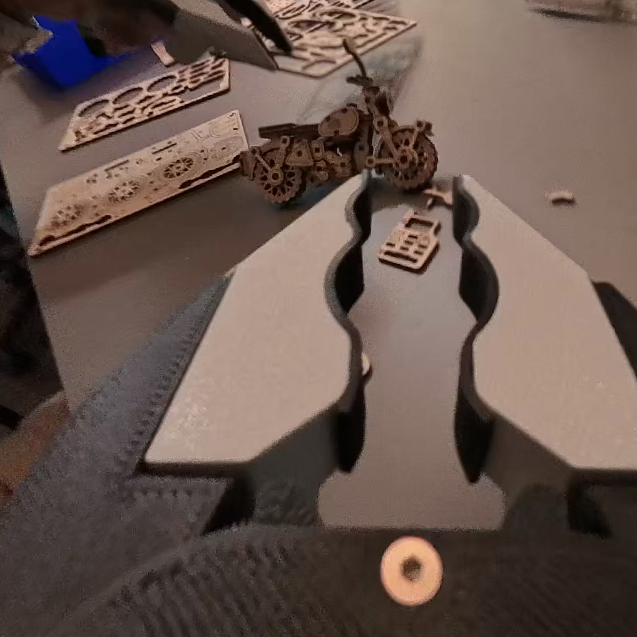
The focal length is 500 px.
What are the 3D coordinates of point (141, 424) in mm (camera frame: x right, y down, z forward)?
(-22, 13, 77)

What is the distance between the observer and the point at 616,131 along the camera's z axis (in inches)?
9.96

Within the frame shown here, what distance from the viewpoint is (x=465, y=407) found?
75 millimetres

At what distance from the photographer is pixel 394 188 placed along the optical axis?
0.30 metres

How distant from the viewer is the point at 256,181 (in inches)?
12.82

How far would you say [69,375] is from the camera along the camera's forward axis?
308mm

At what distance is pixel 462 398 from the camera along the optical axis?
0.08 m

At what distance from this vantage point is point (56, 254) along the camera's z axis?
38.9cm

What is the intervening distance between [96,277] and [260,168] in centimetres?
12.6

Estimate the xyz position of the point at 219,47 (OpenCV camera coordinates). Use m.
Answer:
(-0.061, -0.174, 0.309)

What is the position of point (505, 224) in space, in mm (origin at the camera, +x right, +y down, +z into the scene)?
(41, -21, 101)

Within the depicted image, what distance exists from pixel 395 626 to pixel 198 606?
1.9 cm

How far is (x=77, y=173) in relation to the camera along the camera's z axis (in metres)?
0.46

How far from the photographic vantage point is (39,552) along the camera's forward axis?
67mm
